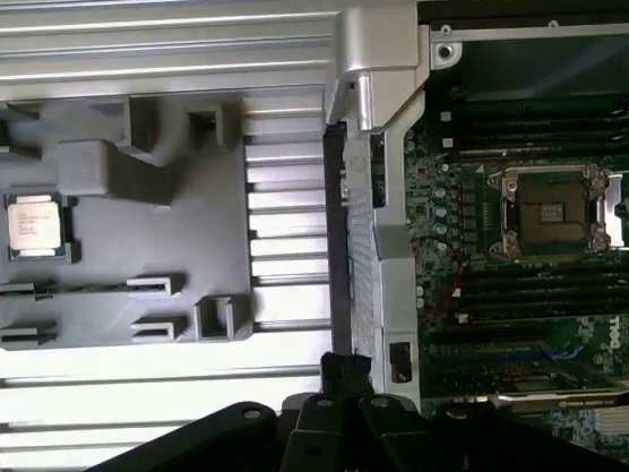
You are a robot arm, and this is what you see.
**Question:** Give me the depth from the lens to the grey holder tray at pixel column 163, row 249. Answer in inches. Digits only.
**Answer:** 14.2

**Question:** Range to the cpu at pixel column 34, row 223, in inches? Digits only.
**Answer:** 13.5

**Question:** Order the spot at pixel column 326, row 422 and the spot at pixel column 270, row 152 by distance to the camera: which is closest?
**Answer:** spot at pixel column 326, row 422

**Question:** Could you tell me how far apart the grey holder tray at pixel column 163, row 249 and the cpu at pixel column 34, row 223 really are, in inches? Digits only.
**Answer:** 4.0

